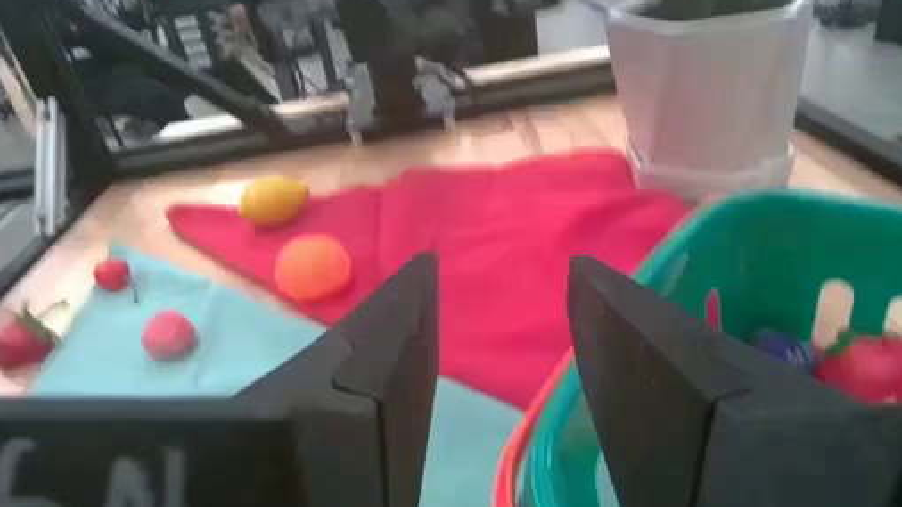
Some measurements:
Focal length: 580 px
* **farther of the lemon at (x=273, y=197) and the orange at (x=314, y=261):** The lemon
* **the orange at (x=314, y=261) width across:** 5.3 cm
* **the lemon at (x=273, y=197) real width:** 5.0 cm
